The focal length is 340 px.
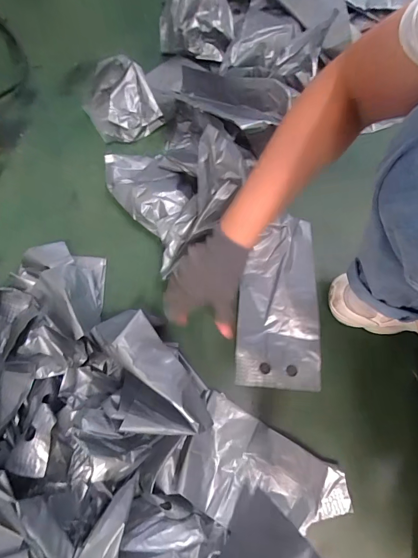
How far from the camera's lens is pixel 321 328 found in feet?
1.884

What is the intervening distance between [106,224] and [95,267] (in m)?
0.083

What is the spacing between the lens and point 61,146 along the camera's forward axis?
0.666 metres

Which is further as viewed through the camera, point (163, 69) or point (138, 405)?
point (163, 69)

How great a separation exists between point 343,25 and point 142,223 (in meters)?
0.521

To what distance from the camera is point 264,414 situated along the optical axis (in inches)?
21.09

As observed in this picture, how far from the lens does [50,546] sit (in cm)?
36.1

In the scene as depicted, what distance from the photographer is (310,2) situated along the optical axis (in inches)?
27.39

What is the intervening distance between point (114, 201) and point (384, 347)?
1.747 feet

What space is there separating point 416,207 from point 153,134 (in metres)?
0.576

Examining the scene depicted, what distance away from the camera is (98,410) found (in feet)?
1.403

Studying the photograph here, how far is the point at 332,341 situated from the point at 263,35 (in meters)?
0.604

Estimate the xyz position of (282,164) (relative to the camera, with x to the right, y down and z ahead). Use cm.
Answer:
(8.2, -12.8, 37.6)

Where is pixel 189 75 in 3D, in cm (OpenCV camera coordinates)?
(-4.0, -40.8, 67.5)

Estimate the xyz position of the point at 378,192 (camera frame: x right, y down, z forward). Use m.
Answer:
(0.133, -0.067, 0.263)

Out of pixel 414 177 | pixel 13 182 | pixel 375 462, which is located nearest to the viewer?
pixel 414 177

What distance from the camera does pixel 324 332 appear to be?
1.881 ft

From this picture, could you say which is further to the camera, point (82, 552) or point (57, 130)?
point (57, 130)

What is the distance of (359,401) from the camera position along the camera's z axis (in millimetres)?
540

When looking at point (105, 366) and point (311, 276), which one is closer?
point (105, 366)

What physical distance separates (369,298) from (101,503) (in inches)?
16.62

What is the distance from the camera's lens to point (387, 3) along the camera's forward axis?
681 millimetres

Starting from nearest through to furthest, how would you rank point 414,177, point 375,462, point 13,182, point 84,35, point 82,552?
point 414,177 → point 82,552 → point 375,462 → point 13,182 → point 84,35
